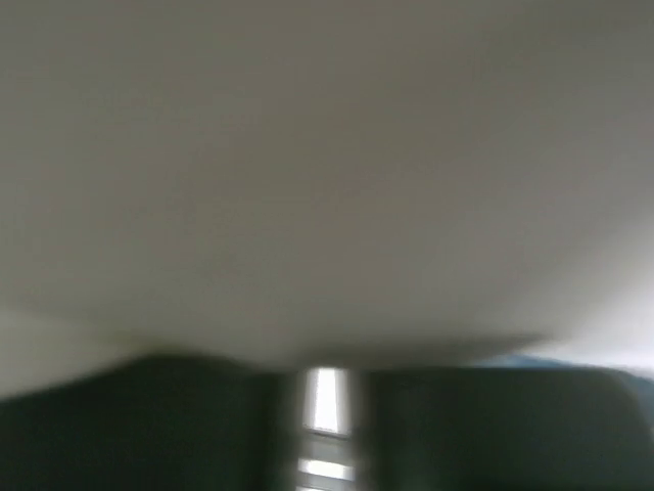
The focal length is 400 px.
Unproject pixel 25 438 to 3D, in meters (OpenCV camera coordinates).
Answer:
(-0.023, 0.014, 0.031)

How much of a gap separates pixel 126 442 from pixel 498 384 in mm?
32

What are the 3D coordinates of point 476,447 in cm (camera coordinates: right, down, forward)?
(1.4, 1.8, 3.7)

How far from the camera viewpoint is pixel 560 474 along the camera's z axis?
0.094 feet

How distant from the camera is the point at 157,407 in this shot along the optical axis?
0.129 feet

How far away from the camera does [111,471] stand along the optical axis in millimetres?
32

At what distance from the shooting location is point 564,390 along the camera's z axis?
3.3 centimetres

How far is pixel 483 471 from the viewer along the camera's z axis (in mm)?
35

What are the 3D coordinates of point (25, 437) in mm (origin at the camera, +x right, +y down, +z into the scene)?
(-24, 14, 31)

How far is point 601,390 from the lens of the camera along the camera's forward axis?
3.3 cm

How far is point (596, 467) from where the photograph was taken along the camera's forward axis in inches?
1.14

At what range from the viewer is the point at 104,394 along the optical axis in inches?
1.31

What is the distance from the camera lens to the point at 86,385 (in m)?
0.03
